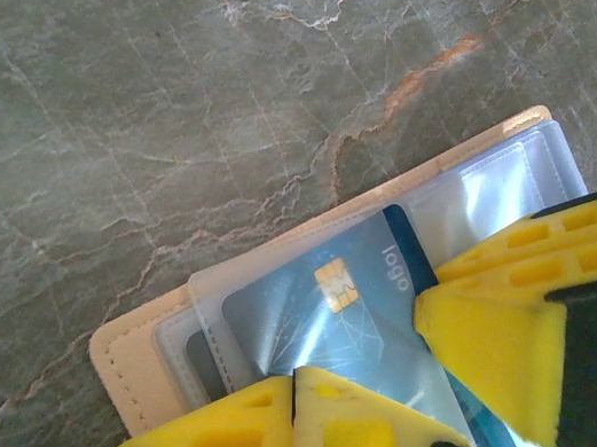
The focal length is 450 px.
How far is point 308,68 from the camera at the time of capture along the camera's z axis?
11.9cm

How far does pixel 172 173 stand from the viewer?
9.9 centimetres

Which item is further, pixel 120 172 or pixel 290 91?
pixel 290 91

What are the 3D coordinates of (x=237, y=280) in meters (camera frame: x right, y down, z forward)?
(-0.013, 0.013, 0.100)

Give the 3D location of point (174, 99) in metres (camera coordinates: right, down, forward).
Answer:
(-0.028, -0.028, 0.101)

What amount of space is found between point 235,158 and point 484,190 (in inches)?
3.08

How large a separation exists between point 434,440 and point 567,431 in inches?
1.68

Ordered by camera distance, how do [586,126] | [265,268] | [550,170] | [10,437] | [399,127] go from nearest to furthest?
[10,437], [265,268], [399,127], [550,170], [586,126]

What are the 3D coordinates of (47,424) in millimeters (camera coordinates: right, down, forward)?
(-46, 37, 81)

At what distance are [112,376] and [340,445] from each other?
0.151ft

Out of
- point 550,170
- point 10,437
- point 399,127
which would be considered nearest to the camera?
point 10,437

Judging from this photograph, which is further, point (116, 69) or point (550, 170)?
point (550, 170)

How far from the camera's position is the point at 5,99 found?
0.086 meters

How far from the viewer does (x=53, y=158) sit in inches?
3.46

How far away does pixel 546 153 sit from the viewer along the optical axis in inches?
6.09

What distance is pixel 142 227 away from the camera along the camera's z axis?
0.308ft

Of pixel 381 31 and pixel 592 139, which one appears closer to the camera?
pixel 381 31

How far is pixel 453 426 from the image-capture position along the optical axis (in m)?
0.116

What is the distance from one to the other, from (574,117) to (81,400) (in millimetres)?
188

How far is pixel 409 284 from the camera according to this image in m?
0.116

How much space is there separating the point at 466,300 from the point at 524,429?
28mm

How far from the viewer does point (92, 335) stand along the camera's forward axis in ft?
0.284

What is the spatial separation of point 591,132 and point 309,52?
0.419ft
